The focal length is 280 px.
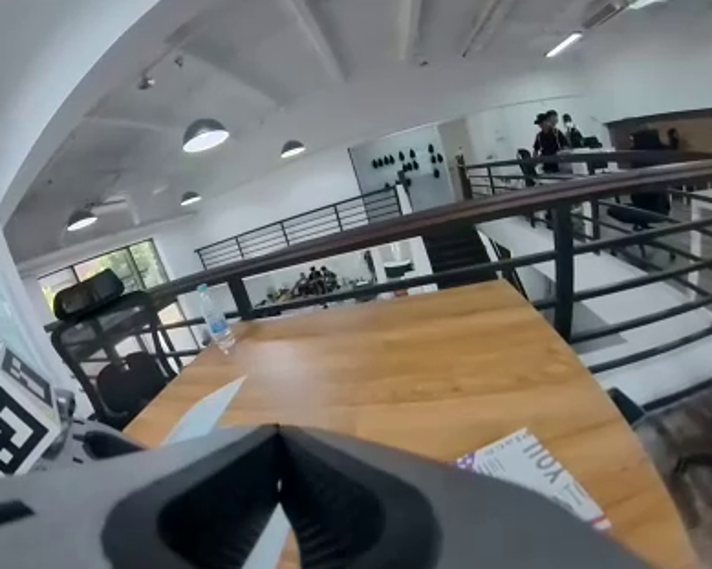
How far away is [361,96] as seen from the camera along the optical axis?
5566 millimetres

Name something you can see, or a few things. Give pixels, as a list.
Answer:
- printed book (537, 474)

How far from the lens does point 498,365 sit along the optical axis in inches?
20.10

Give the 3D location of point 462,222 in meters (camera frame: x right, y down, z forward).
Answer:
(0.355, -0.203, 0.915)

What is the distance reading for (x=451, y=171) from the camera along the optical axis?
23.345ft

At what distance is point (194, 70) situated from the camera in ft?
9.375

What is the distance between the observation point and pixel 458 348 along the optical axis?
1.937ft

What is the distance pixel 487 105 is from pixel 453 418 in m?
7.289

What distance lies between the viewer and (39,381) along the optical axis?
0.399ft

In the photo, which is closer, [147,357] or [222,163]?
[147,357]

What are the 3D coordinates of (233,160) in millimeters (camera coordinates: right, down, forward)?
(-2924, -3172, 6074)

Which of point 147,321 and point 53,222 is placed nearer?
point 147,321

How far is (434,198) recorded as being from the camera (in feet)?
23.975

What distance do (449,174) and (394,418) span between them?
7741 mm

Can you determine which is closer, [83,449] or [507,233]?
[83,449]

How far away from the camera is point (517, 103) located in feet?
17.638

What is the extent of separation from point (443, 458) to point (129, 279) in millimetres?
7291

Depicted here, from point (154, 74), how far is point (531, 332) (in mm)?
4465
